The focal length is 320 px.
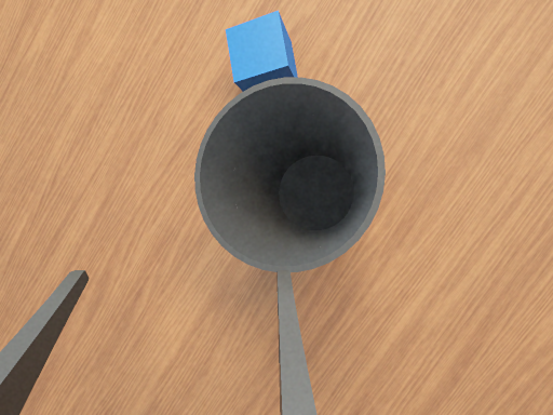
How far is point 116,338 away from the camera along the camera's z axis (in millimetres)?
294

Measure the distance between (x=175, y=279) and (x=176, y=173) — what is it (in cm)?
9.3

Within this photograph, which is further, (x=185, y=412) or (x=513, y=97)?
(x=185, y=412)

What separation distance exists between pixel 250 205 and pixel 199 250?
94 mm

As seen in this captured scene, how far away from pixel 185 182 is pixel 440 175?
8.02 inches

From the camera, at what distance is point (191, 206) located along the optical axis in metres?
0.279

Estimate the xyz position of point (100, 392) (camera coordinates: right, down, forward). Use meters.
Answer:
(-0.162, 0.171, 0.296)

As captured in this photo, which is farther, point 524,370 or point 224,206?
point 524,370

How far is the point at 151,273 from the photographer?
0.940 feet

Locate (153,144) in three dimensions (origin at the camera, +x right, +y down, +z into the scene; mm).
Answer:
(-112, -58, 292)

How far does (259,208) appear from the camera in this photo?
0.216 m

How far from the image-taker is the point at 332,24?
25.2 cm

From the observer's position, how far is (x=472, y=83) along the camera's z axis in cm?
22.3

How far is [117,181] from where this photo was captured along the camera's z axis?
0.301 meters

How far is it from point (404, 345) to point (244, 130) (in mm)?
185

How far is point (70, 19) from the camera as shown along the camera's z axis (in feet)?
1.065
